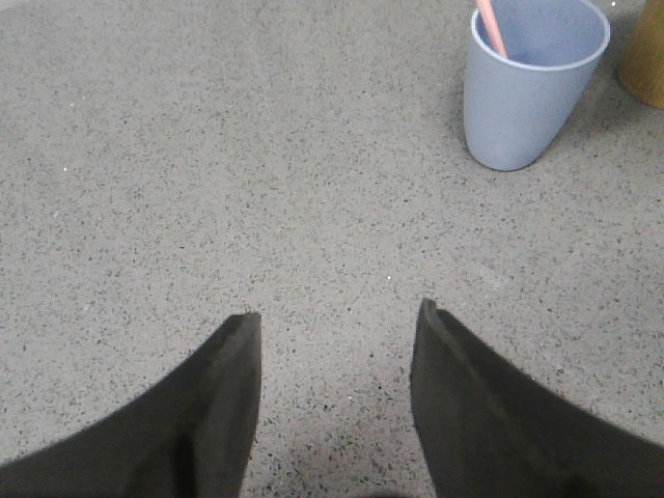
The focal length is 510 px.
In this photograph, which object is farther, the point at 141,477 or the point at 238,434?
the point at 238,434

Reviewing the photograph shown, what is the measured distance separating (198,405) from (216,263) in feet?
0.923

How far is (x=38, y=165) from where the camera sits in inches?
16.37

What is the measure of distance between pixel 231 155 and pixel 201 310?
0.134 metres

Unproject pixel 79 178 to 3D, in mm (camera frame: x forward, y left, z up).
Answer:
(405, 200, 37)

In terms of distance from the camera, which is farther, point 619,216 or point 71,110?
point 71,110

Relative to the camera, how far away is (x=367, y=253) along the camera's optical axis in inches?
13.72

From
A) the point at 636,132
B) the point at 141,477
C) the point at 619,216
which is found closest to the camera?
the point at 141,477

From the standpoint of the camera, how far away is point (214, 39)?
1.601 feet

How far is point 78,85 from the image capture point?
1.530 ft

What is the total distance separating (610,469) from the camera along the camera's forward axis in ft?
0.198

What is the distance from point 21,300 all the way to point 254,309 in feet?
0.532

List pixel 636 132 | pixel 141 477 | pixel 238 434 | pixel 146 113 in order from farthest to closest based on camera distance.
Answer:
pixel 146 113, pixel 636 132, pixel 238 434, pixel 141 477

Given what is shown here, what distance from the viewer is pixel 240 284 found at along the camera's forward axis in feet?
1.125

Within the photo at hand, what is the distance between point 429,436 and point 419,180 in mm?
288

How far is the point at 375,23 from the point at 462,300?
0.290 metres

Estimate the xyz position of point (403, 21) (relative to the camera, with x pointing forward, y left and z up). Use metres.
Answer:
(0.481, -0.066, 0.192)

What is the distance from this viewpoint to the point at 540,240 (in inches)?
13.54

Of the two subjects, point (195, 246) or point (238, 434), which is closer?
point (238, 434)

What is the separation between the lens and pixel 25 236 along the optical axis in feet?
1.242

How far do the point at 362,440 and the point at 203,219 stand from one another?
0.621 feet

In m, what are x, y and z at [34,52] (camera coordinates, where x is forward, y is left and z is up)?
(0.498, 0.289, 0.169)

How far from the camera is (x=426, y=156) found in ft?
1.282
